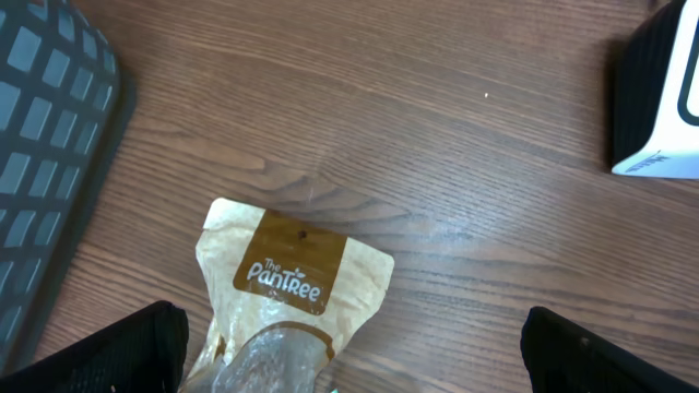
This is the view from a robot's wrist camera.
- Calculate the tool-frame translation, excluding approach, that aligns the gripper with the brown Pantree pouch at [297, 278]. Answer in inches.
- left: 1.5 inches; down: 3.6 inches
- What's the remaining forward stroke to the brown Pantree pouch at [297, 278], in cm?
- 13.0 centimetres
